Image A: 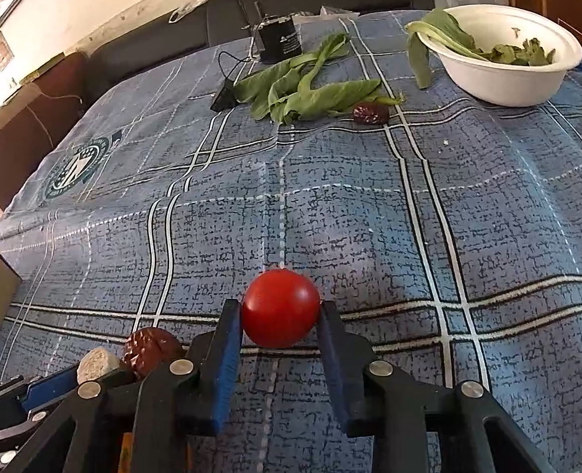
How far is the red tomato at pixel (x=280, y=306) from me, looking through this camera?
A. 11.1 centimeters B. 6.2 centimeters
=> A
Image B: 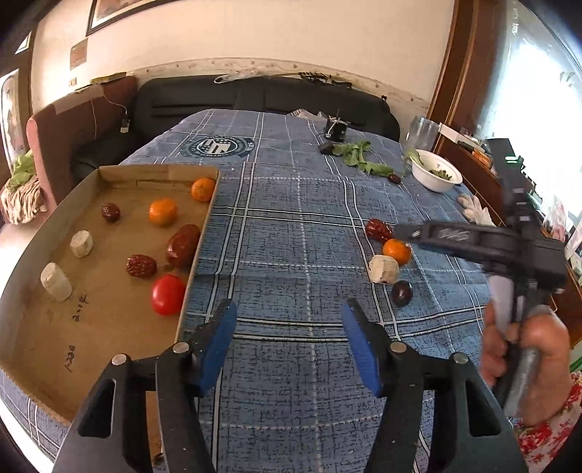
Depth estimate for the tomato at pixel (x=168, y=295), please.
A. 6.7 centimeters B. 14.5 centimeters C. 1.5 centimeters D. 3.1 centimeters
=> B
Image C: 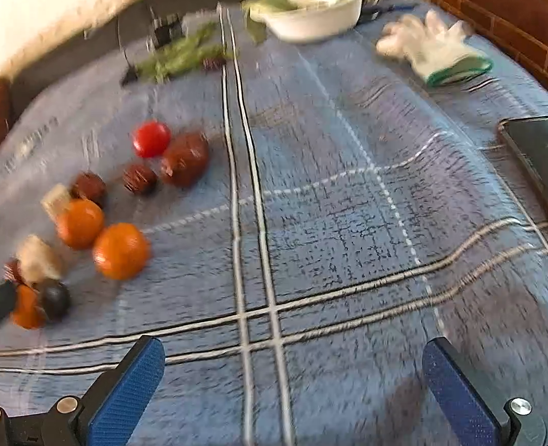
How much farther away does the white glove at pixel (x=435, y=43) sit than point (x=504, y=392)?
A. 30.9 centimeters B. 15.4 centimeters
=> B
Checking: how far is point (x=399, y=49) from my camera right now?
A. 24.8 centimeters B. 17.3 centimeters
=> A
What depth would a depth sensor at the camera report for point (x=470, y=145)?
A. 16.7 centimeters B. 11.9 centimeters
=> A
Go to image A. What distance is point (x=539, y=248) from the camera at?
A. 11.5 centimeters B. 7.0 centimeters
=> A
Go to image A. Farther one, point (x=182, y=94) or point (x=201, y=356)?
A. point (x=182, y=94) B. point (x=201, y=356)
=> A
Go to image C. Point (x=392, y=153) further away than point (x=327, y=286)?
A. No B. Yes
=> B
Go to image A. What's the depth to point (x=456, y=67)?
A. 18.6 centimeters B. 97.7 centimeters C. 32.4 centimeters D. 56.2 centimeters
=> A
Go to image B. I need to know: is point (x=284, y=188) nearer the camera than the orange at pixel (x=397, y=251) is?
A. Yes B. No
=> B
